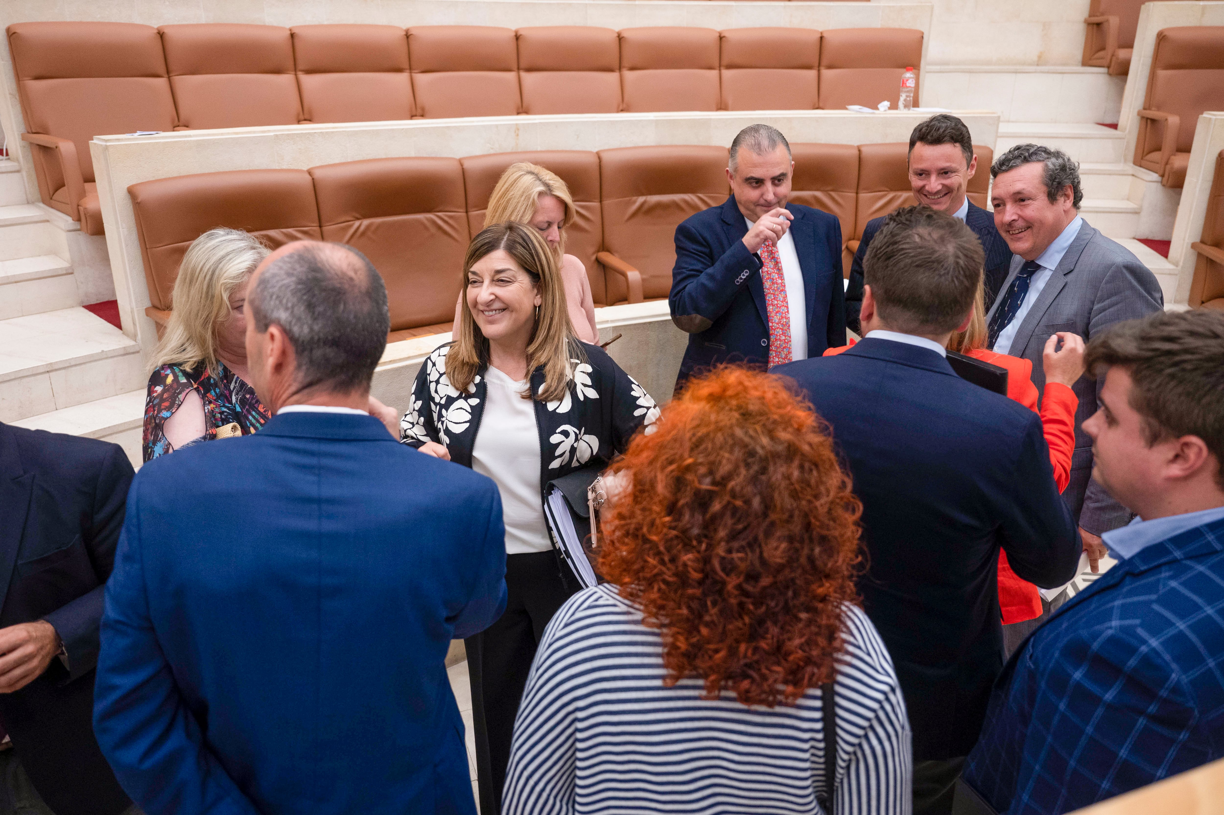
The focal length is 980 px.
Input: Which object has the greater depth, the seat backrest cushion at column 218, row 207 or the woman in orange blazer at column 1052, row 424?
A. the woman in orange blazer
B. the seat backrest cushion
Output: B
Input: What's the woman in orange blazer at column 1052, row 424's width?
A. 0.48 m
B. 1.89 m
C. 0.25 m
D. 0.96 m
Output: A
Input: From end to end, how long is the dark blue suit jacket at column 939, row 521?
A. 0.65 m
B. 1.18 m
Output: A
Input: At what distance from the camera does the dark blue suit jacket at column 939, row 521 appear?
A. 0.87 m
B. 1.54 m
Output: B
Input: Give me the range from the camera to the navy and white striped shirt at column 689, row 735.
A. 1.18 m
B. 0.38 m
C. 0.67 m
D. 0.21 m
Output: A
Input: What's the 3D distance the dark blue suit jacket at column 939, row 521 to the row of brown leather seats at column 458, row 197?
A. 2.59 m
B. 4.94 m
C. 0.71 m
D. 1.36 m
Output: A
